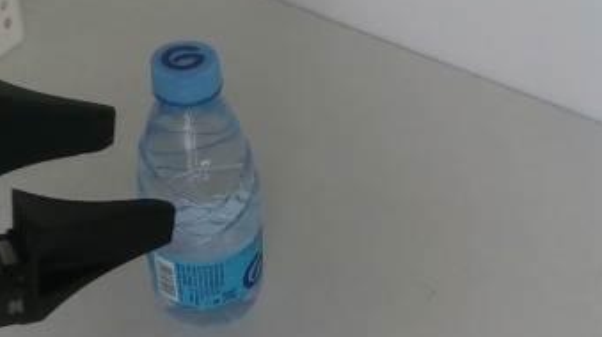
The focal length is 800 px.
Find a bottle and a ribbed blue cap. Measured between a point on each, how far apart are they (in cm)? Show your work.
Bottle: at (198, 172), depth ≈ 37.6 cm
Ribbed blue cap: at (187, 61), depth ≈ 35.7 cm
Difference across the image ≈ 4.8 cm
Depth difference = 37.6 − 35.7 = 1.9 cm
Straight-line distance = √(difference across the image² + depth difference²) = √(4.8² + 1.9²) = 5.2 cm
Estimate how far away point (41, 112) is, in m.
0.365
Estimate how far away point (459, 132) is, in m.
0.578
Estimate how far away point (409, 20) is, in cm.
63.3
